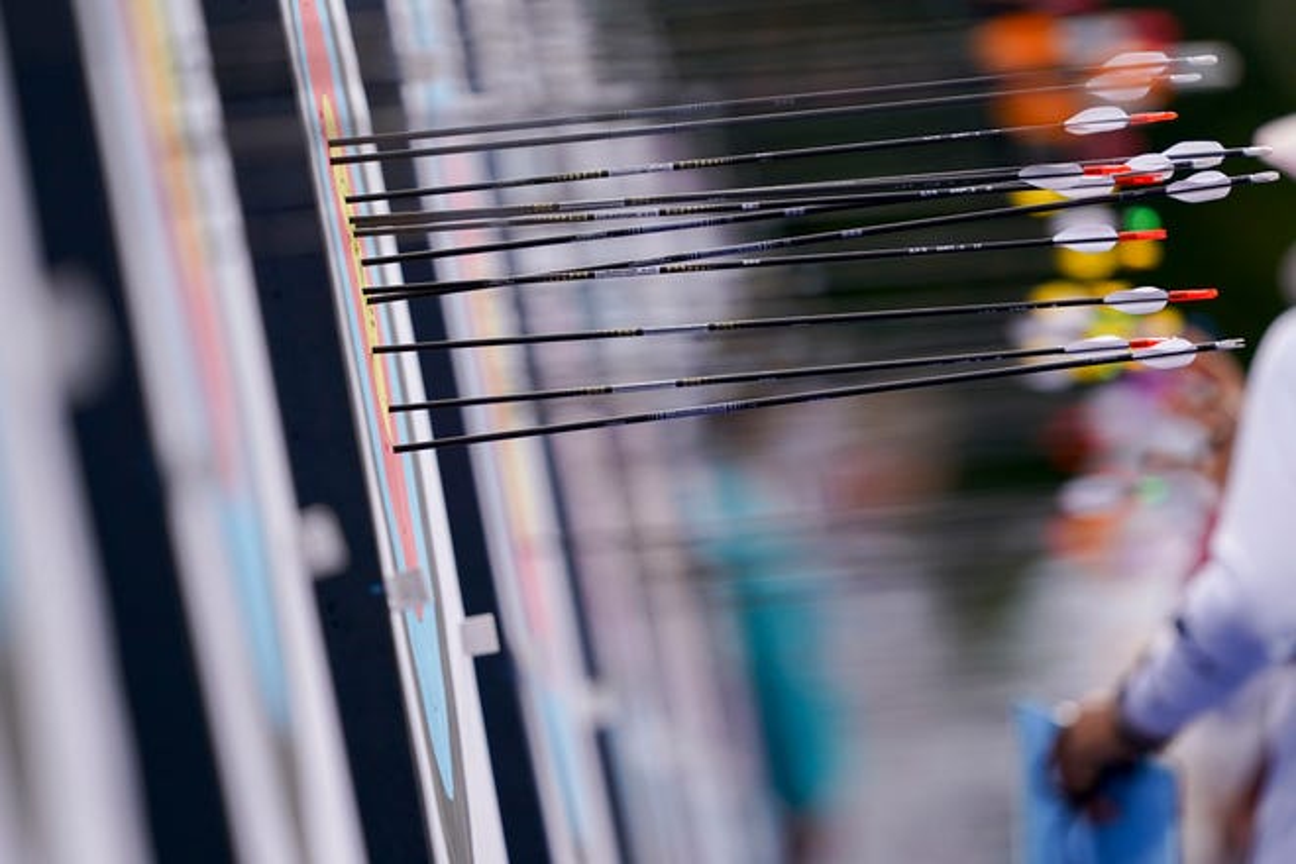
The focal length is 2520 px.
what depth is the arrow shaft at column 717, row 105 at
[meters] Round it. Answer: 1.86 meters or so.
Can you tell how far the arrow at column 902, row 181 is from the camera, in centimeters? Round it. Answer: Maybe 186 centimeters.
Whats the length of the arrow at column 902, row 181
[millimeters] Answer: I'd put the arrow at column 902, row 181 at 661 millimeters.
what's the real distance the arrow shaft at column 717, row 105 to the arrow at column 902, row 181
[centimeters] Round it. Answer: I get 15 centimeters.
